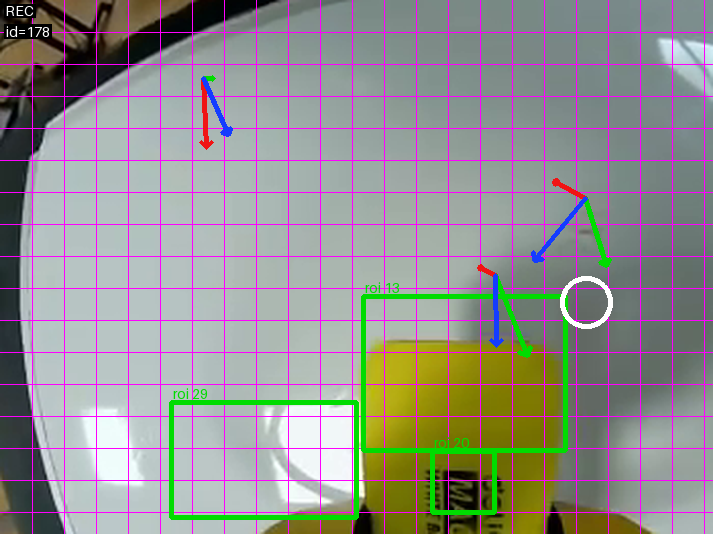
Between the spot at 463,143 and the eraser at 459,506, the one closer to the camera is the eraser at 459,506.
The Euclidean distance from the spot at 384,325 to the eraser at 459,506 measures 0.10 meters.
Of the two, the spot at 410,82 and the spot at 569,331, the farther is the spot at 410,82.
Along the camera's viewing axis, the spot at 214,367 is 0.20 meters out.
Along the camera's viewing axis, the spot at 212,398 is 0.20 meters out.
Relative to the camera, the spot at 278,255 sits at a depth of 0.19 meters.
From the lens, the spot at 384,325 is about 0.17 meters away.
